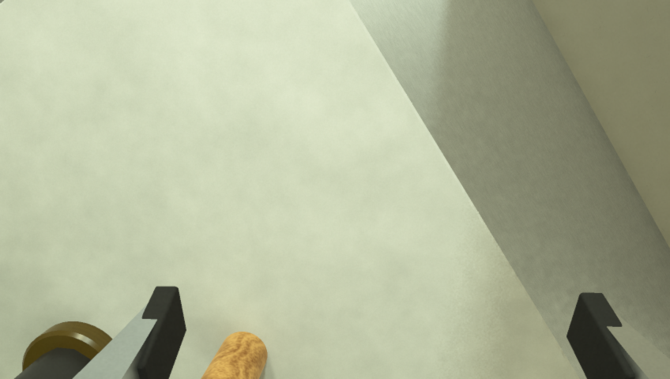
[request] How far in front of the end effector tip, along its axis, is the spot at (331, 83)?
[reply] About 27.3cm.
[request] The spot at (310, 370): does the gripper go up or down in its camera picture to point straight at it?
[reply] Down.
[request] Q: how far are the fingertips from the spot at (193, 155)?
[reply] About 30.8cm.
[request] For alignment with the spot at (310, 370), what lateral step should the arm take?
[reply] Left by 3.6cm.
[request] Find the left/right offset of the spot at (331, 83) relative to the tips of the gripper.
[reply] Left by 1.9cm.
